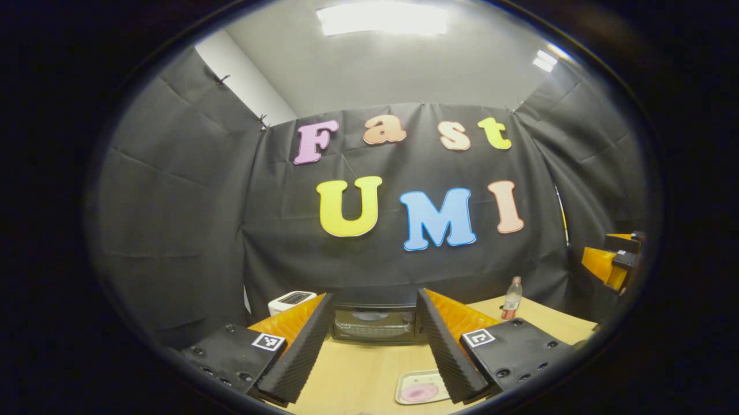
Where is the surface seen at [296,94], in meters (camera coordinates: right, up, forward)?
(-1.191, 2.148, 2.257)

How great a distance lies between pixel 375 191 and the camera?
0.94m

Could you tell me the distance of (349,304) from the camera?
1.744 ft

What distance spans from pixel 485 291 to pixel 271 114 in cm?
309.0

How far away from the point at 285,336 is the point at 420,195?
35.83 inches

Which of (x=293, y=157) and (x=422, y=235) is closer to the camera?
(x=422, y=235)

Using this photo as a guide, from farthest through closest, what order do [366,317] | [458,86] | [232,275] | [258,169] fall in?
[458,86] → [258,169] → [232,275] → [366,317]

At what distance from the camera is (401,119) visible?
3.478 ft

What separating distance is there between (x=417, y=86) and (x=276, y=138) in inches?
89.84

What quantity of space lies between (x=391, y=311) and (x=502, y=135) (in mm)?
1313

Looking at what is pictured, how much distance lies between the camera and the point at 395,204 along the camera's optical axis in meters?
0.92

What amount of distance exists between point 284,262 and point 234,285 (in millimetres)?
356

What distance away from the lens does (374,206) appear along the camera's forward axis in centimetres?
91.7

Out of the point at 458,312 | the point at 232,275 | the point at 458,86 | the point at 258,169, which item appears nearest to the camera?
the point at 458,312

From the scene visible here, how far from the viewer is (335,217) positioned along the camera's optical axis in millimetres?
930

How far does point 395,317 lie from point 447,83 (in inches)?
120.51

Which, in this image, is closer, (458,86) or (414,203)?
(414,203)

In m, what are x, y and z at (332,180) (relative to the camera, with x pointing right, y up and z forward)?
(-0.211, 0.194, 1.009)

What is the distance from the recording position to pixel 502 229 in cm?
77.2

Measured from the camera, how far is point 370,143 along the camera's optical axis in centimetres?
104.3

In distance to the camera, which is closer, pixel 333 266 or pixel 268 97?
pixel 333 266

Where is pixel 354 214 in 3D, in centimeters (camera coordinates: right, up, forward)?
(-7.9, -1.8, 93.5)

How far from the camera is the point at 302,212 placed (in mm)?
969
